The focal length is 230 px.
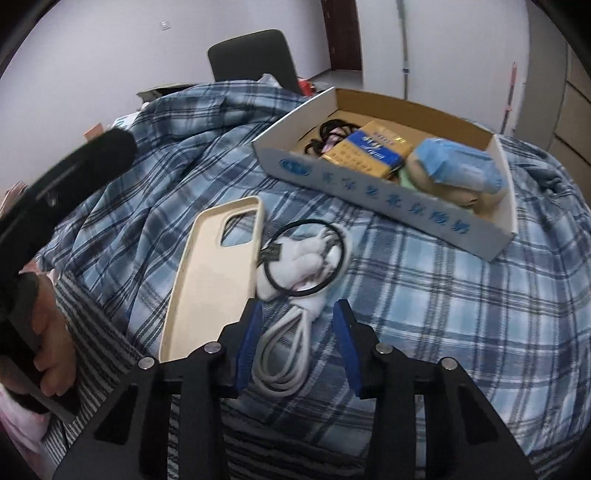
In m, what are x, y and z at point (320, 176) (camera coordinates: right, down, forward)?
(0.022, -0.059, 0.185)

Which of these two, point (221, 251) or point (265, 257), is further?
point (221, 251)

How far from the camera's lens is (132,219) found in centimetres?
20.7

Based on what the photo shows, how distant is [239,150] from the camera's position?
278 mm

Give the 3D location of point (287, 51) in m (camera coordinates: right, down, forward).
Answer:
(-0.029, -0.873, 0.738)

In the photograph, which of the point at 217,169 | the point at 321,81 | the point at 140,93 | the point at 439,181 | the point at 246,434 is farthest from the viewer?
the point at 321,81

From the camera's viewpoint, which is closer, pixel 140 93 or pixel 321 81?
pixel 140 93

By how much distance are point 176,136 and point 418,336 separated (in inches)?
15.48

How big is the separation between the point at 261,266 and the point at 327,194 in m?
0.092

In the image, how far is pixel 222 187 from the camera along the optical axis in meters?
0.235

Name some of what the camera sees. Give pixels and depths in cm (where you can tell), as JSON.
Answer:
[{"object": "coiled white cable", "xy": [292, 332]}, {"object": "cardboard box", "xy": [388, 207], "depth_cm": 16.7}, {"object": "cream phone case", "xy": [214, 281], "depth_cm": 16.4}, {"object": "black hair tie", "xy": [307, 259]}]

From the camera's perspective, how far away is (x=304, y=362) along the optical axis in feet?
0.397

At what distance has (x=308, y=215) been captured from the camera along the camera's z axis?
0.187 m

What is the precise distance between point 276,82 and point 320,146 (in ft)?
0.856

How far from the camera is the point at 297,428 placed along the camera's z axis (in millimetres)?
100

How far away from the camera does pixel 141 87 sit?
98.0 cm

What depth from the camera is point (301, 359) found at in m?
0.122

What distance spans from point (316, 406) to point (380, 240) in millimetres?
124
